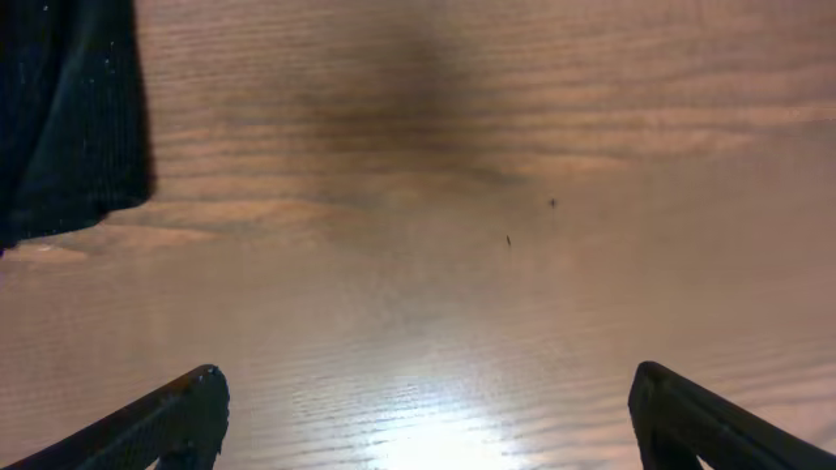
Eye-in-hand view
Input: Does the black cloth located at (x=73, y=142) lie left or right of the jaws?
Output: Left.
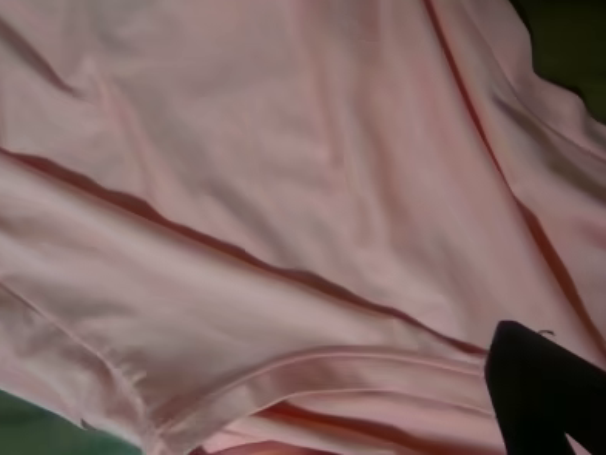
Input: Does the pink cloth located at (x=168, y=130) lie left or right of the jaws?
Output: Left.
